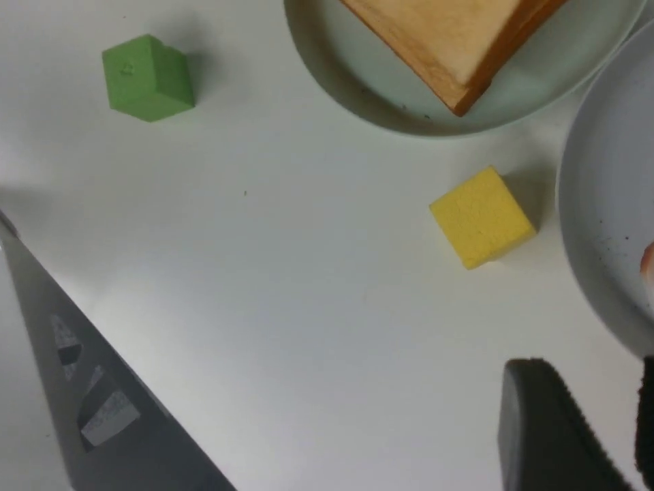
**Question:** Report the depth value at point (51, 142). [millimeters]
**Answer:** Point (51, 142) sits about 425 mm away.

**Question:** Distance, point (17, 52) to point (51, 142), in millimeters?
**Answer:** Somewhere around 72 mm.

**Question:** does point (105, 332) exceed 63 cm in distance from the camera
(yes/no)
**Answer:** no

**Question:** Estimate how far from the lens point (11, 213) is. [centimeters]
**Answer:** 43.5 cm from the camera.

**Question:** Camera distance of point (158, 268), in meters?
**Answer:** Around 0.387 m.

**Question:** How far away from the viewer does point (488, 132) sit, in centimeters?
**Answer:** Depth: 29.5 cm.

